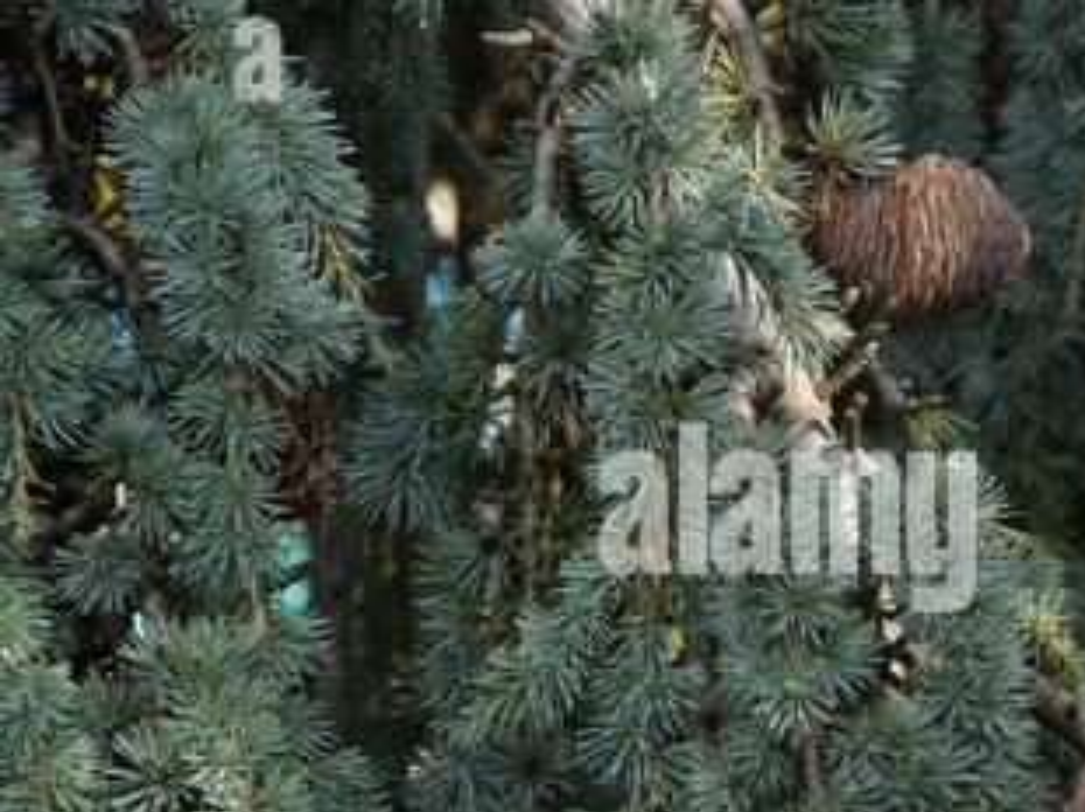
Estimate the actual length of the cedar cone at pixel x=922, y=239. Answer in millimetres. 59 millimetres.
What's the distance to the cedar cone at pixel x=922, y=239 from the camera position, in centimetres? 117.9 centimetres.
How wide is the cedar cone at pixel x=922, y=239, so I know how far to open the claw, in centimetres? 4.2 centimetres.
